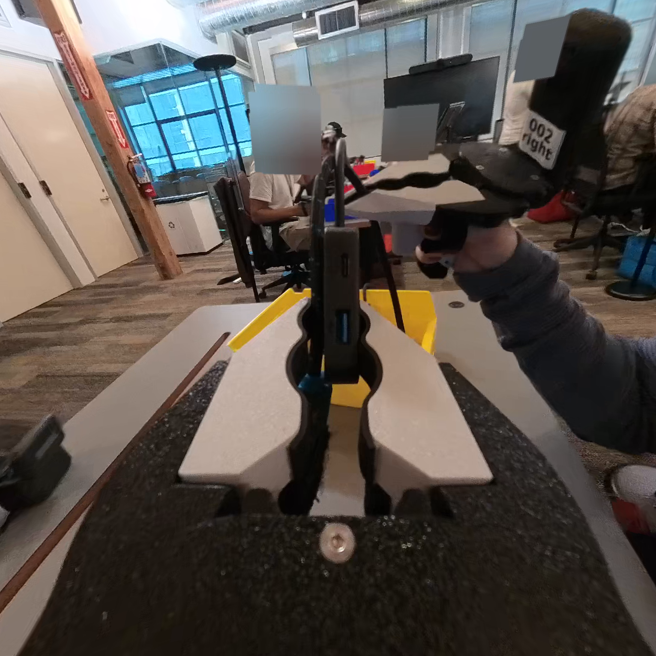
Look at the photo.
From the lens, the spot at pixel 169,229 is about 4.36 m away.
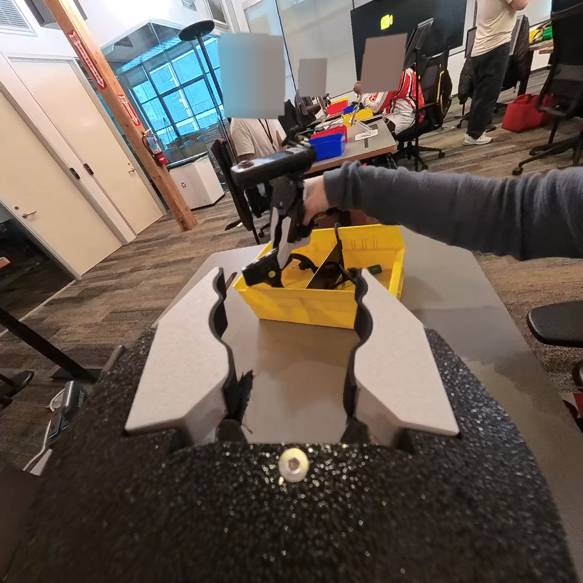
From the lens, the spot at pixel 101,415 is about 0.06 m away.
